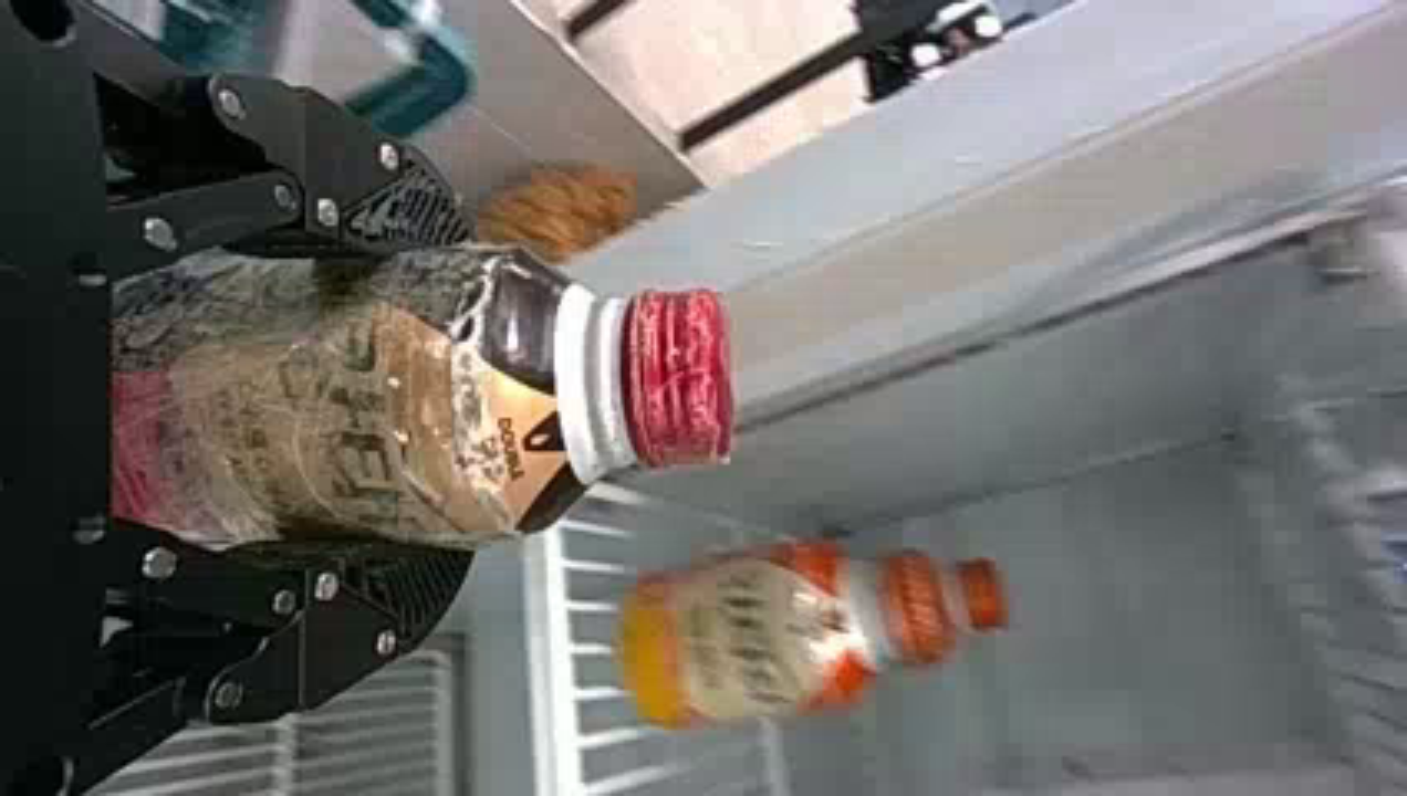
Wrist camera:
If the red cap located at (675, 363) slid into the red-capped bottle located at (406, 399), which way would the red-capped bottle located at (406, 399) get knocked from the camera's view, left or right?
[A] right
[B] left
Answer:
[B]
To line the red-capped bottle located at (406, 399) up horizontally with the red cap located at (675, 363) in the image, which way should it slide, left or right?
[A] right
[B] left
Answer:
[A]
